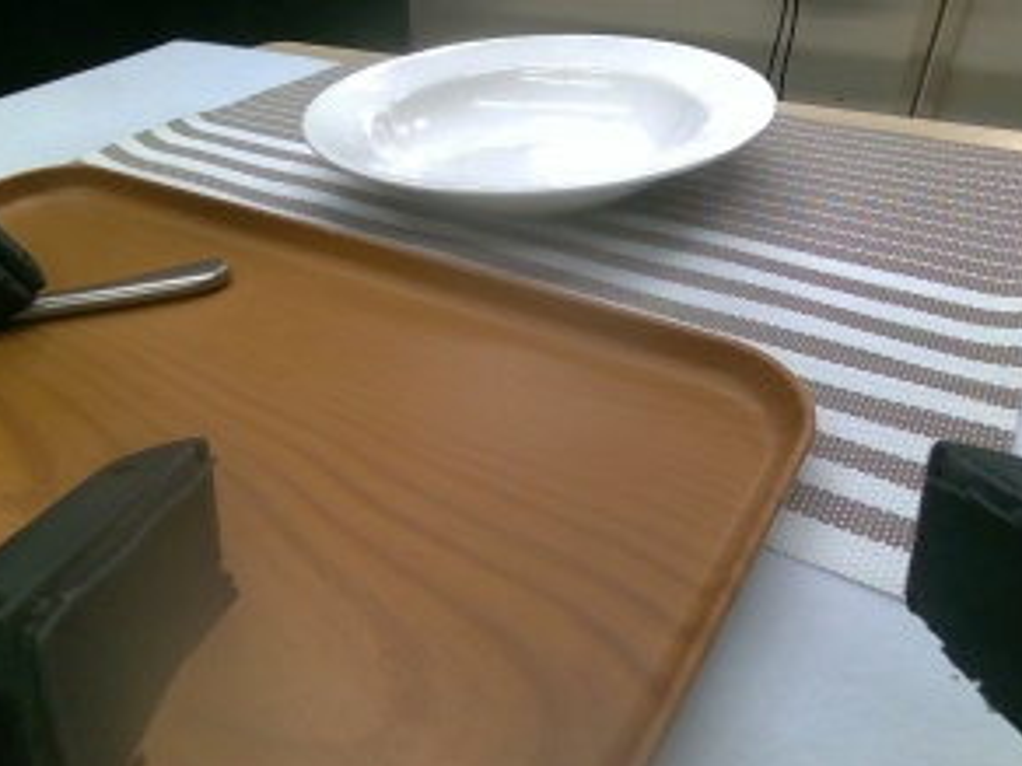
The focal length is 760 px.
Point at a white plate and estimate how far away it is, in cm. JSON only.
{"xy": [537, 124], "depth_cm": 39.6}
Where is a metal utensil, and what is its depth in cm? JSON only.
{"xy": [197, 278], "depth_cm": 28.4}
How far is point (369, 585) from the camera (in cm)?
17.8
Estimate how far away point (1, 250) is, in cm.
26.7
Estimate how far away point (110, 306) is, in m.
0.281
